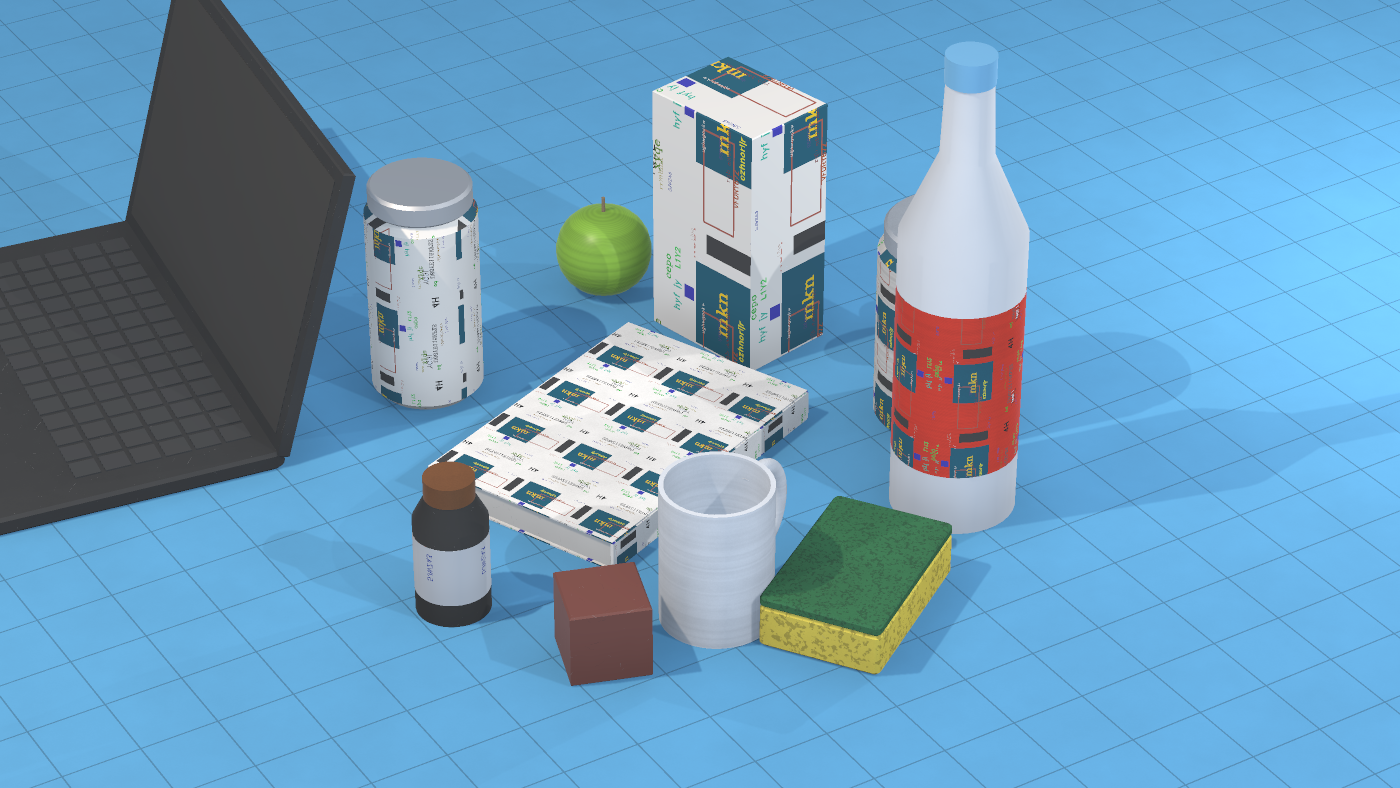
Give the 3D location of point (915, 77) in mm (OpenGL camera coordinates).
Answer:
(155, 228, -2763)

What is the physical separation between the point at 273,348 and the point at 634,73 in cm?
52.2

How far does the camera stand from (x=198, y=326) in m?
2.448

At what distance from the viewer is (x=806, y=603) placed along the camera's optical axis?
2163mm

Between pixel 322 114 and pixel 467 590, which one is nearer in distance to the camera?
pixel 467 590

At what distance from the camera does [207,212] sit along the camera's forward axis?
2.436 metres

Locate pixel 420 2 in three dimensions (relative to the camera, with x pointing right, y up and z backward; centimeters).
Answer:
(-20.9, 29.2, -286.2)

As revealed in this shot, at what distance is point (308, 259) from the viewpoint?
2.292 metres

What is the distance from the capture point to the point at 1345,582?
2238 millimetres

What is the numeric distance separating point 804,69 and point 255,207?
0.550 metres

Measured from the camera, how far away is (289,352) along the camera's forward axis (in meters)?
2.315

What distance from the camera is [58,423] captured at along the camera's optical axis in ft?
7.727

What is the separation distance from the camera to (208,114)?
7.995ft

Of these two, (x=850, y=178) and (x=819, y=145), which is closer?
(x=819, y=145)

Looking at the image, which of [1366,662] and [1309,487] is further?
[1309,487]

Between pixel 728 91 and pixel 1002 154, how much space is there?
340 millimetres

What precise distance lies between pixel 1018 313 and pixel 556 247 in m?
0.398
